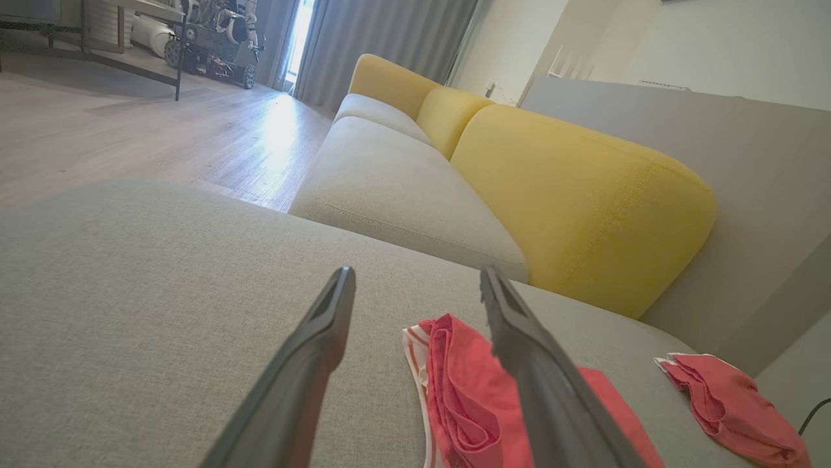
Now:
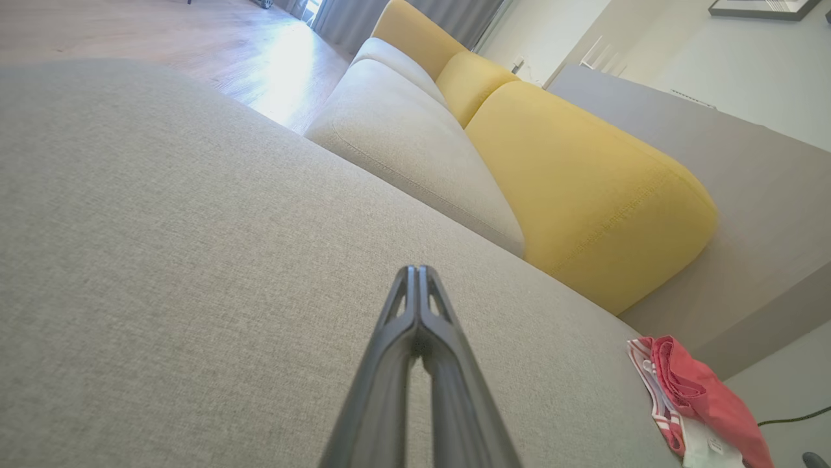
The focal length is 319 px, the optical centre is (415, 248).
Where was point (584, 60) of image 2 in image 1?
[551, 70]
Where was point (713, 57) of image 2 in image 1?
[675, 40]
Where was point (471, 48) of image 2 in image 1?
[444, 82]
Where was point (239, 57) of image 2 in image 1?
[228, 139]
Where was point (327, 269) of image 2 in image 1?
hidden
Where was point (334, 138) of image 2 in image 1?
[317, 204]
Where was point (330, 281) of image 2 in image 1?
hidden
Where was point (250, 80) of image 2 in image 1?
[242, 159]
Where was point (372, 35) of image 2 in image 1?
[349, 91]
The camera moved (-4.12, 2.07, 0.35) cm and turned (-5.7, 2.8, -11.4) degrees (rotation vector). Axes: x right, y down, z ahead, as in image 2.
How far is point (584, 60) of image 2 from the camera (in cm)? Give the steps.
Match in image 1: (551, 70)
Lens distortion: small
With the camera's turn undone = (551, 70) rotated by (5.7, -2.8, 11.4) degrees = (577, 62)
Shift in x = 577 - 584 = -7 px, too small to triangulate
Estimated depth ≈ 165.4 cm
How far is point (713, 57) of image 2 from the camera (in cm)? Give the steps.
Match in image 1: (675, 40)
Lens distortion: too large to triangulate
Estimated depth ≈ 121.6 cm
